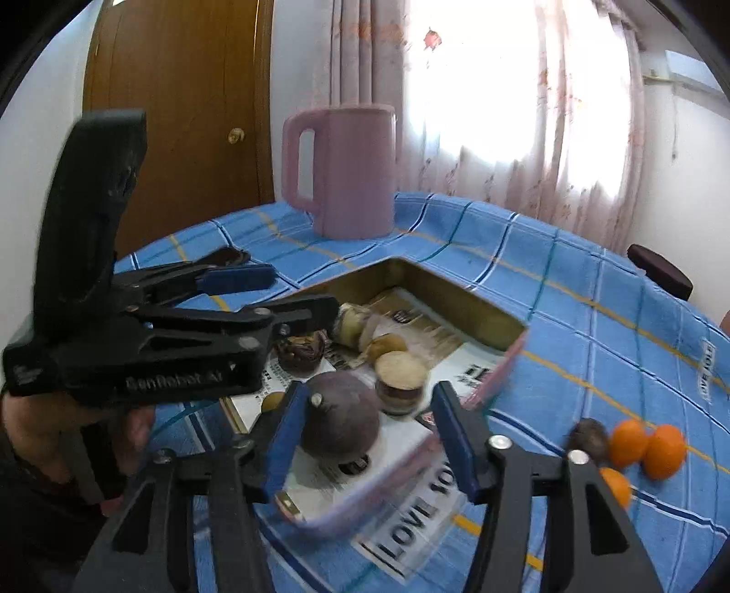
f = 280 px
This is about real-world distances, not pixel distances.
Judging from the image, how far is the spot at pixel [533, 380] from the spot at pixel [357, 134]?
Approx. 0.374 meters
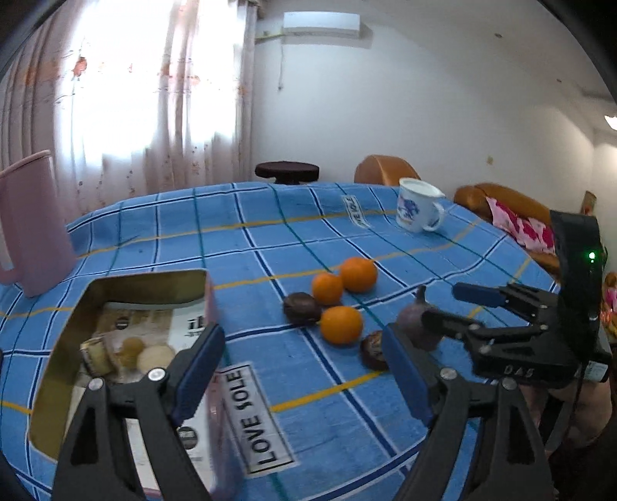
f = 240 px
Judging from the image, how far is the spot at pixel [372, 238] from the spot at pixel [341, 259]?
Approx. 0.105 meters
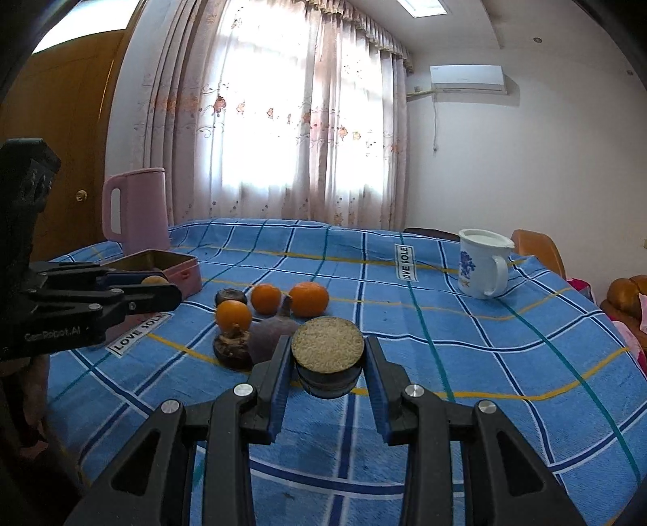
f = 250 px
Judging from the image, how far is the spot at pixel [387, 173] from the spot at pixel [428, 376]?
Approx. 2.318 meters
